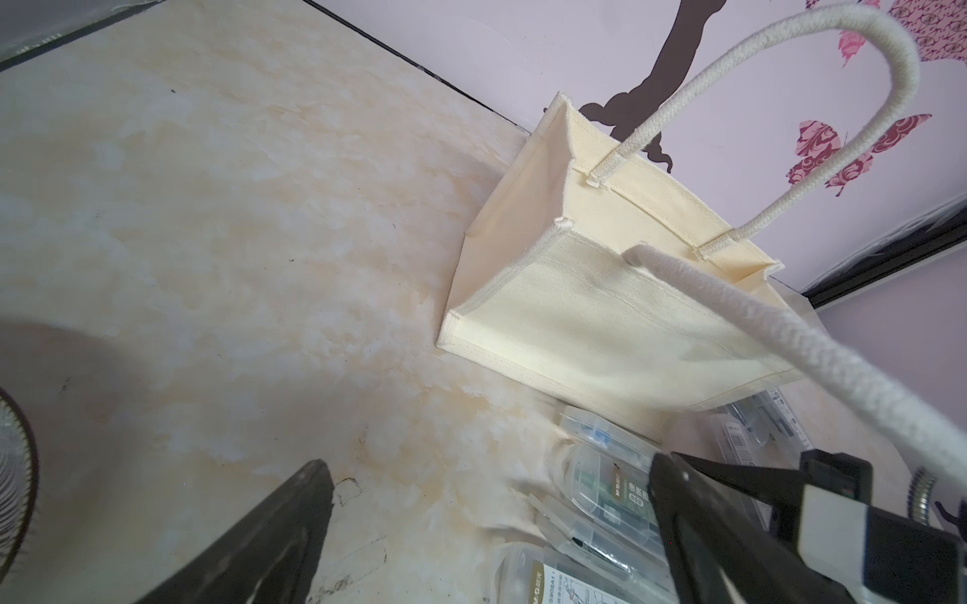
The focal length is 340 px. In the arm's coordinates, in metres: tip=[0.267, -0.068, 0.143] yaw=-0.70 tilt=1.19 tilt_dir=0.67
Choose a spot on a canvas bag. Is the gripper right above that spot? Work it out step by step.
Canvas bag: at (562, 317)
Spot straight below the gripper: (383, 529)
Offset right in the image ≈ 0.078 m
Offset up in the image ≈ 0.105 m
Image right, in the arm's axes = (cos(yaw), sin(yaw)) = (cos(-0.70), sin(-0.70)) = (0.765, -0.644)
Image up, in the arm's axes = (-sin(yaw), cos(yaw)) = (0.644, 0.765)
Move = offset right * image right + offset up * image up = 0.078 * (0.765, -0.644) + 0.105 * (0.644, 0.765) = (0.127, 0.030) m
New position = tip + move = (0.267, -0.068) + (0.127, 0.030) = (0.394, -0.038) m
Distance to move = sqrt(0.127^2 + 0.030^2) = 0.130 m
Lined up (within 0.02 m)? 0.130 >= 0.02, so no
